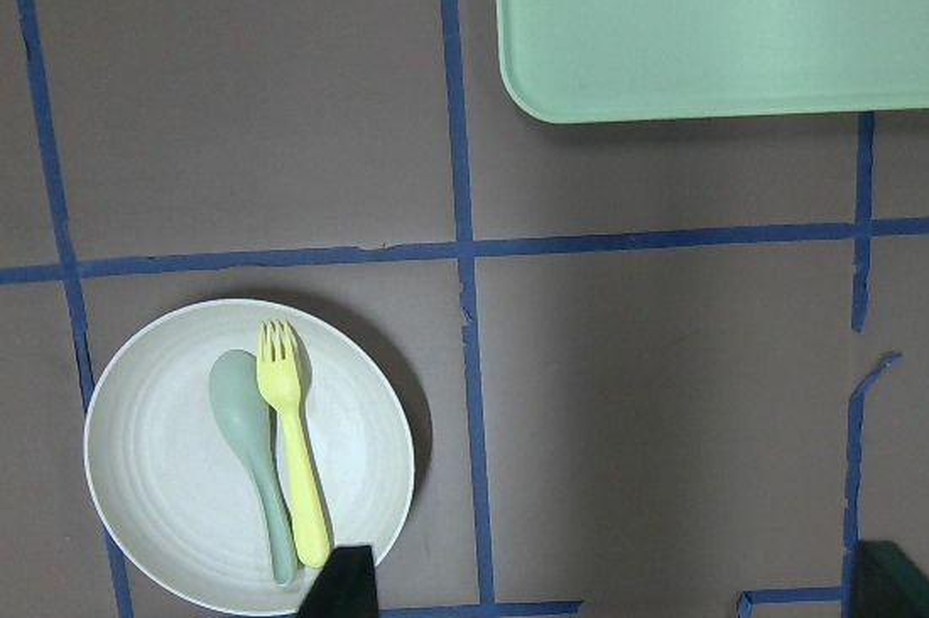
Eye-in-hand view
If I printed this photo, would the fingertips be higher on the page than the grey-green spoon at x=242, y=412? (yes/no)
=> No.
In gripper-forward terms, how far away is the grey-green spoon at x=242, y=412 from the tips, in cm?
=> I'd say 30.1 cm.
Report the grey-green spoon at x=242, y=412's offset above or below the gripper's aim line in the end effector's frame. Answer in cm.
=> Shift 4.9 cm down.
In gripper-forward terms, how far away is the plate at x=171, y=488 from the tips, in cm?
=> I'd say 31.7 cm.
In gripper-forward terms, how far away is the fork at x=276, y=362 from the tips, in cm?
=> I'd say 29.9 cm.
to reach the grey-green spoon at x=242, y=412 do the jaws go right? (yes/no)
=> no
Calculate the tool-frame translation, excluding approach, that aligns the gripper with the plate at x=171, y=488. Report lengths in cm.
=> The gripper should go 25.9 cm to the left and 10.3 cm down.
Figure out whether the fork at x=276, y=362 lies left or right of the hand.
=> Pretty sure it's left.
